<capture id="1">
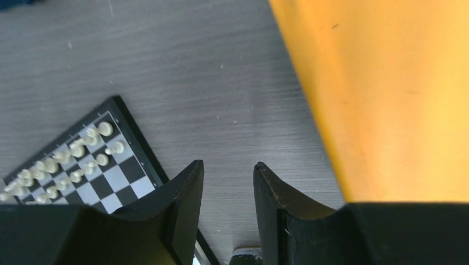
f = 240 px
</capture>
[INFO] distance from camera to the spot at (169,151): 31.2 centimetres
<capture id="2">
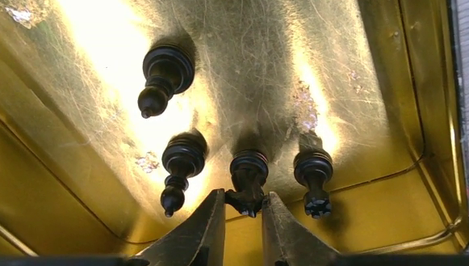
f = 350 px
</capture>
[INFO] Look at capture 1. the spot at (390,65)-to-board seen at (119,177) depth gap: 10.9 centimetres
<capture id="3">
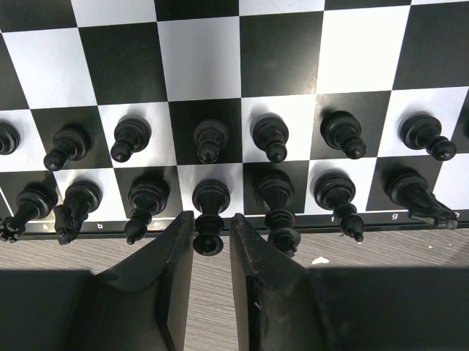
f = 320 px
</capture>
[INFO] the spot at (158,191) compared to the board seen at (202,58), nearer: The board seen at (202,58)
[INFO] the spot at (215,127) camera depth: 13.7 centimetres
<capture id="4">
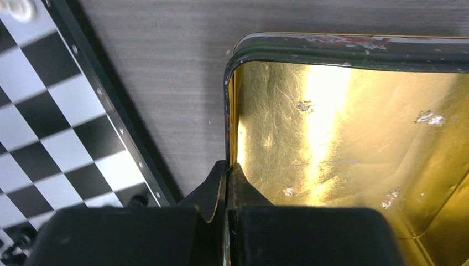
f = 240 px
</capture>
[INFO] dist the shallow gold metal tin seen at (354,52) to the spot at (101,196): 22.0 centimetres
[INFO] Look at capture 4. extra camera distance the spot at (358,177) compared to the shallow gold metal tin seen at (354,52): 9.4 centimetres
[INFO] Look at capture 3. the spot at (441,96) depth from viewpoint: 13.8 centimetres
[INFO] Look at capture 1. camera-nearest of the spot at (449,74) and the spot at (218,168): The spot at (449,74)
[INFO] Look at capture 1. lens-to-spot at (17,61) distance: 34.9 centimetres
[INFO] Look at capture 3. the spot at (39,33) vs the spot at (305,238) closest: The spot at (39,33)
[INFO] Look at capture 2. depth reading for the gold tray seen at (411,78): 13.2 centimetres
